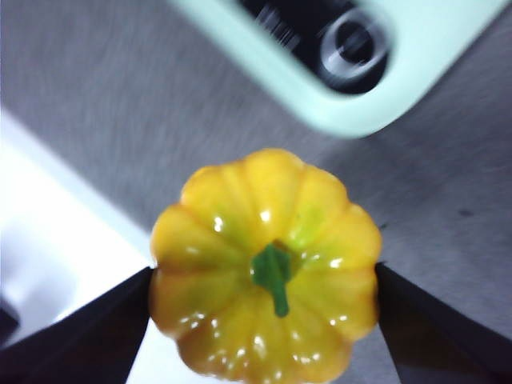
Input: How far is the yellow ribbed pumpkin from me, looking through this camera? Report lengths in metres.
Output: roughly 0.096 metres
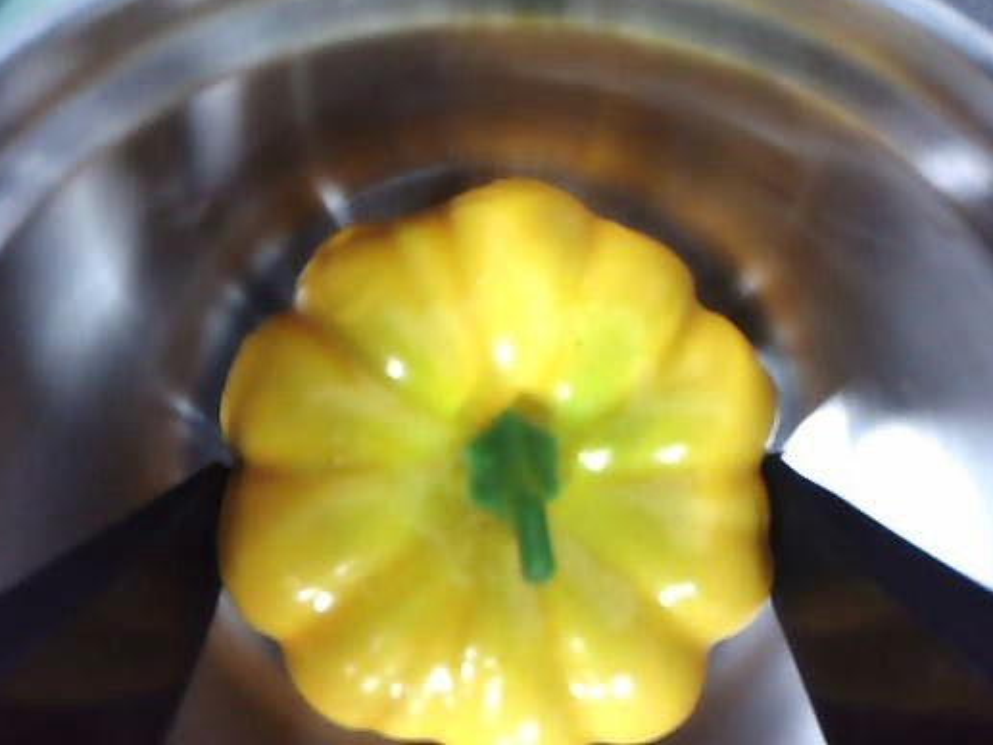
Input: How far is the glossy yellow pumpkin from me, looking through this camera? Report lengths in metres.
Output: roughly 0.096 metres
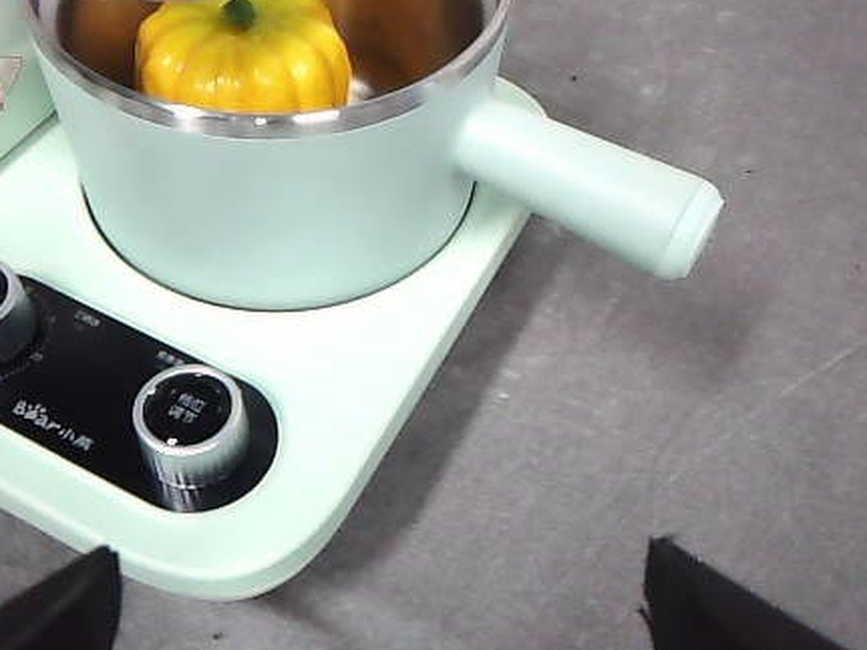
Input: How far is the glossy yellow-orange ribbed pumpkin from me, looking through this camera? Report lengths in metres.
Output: roughly 0.322 metres
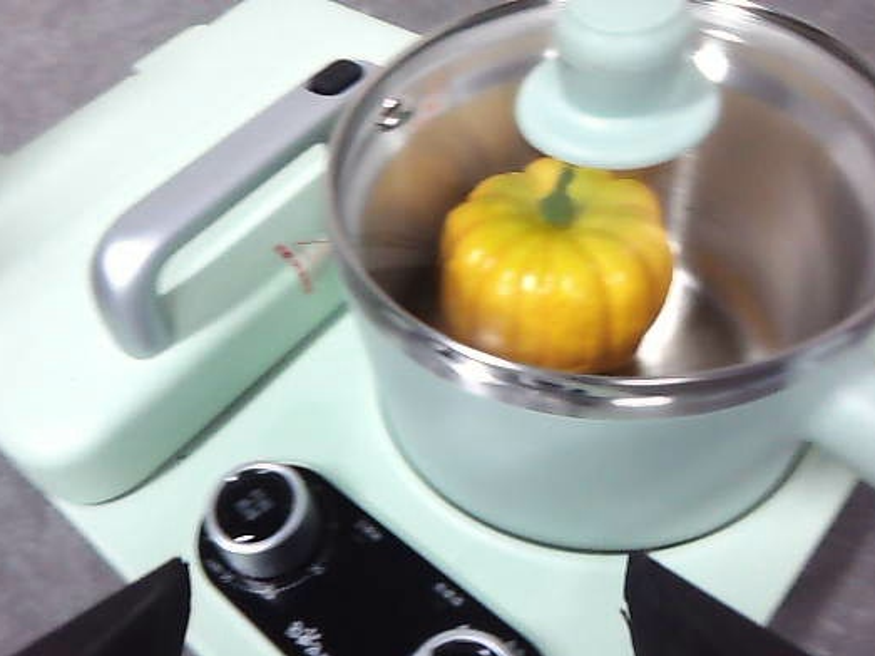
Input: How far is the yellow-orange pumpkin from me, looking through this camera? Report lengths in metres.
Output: roughly 0.242 metres
